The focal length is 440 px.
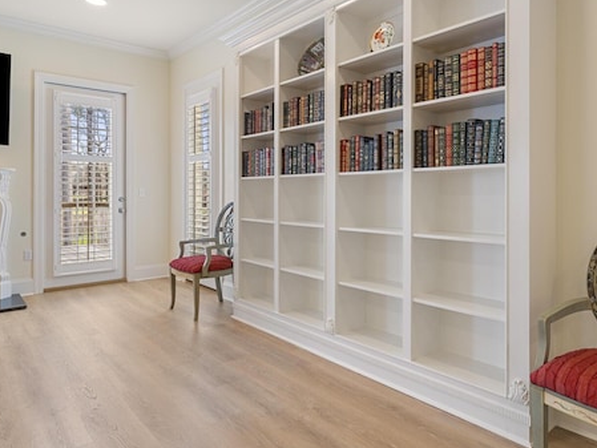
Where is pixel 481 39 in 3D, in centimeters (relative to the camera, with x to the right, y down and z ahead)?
(98, -98, 228)

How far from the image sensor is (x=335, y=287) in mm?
2894

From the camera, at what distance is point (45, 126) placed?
505 centimetres

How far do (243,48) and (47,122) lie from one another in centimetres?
263

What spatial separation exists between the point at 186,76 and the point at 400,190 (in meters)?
3.63

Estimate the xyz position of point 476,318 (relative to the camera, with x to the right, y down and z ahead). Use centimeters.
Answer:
(100, 53, 239)

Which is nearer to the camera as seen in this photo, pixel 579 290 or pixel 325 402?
pixel 579 290

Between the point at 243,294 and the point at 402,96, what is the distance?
2.21 m

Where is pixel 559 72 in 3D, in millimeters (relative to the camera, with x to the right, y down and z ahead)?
(1241, -722, 1998)

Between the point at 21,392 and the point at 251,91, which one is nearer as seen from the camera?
the point at 21,392

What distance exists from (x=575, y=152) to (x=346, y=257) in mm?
1494

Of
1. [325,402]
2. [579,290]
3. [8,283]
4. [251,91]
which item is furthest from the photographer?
[8,283]

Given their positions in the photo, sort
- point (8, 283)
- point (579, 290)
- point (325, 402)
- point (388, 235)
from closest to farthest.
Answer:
point (579, 290)
point (325, 402)
point (388, 235)
point (8, 283)

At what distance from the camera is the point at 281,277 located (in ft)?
11.2

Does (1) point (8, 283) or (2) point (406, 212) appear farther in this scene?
(1) point (8, 283)

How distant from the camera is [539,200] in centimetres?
189

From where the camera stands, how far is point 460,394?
2.12 m

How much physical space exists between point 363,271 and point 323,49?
5.40 feet

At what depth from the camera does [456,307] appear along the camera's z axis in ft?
7.12

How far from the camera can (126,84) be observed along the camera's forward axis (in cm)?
551

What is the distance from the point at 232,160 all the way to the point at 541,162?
326 cm

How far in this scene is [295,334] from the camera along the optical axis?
129 inches

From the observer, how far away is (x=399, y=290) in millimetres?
2609
